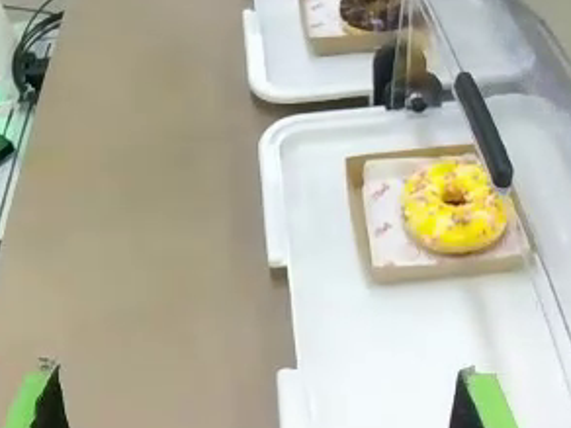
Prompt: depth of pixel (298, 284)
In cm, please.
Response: Estimated at 57.3 cm.

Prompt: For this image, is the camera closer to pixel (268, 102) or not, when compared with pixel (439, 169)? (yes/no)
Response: No

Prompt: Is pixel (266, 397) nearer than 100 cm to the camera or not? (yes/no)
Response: Yes

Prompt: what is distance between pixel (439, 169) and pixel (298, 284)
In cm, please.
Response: roughly 16.2 cm

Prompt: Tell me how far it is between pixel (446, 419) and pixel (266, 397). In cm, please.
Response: Best guess: 13.4 cm.

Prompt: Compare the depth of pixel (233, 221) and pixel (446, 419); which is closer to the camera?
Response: Should be pixel (446, 419).

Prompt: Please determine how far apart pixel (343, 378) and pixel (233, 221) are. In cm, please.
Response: Best guess: 19.0 cm.

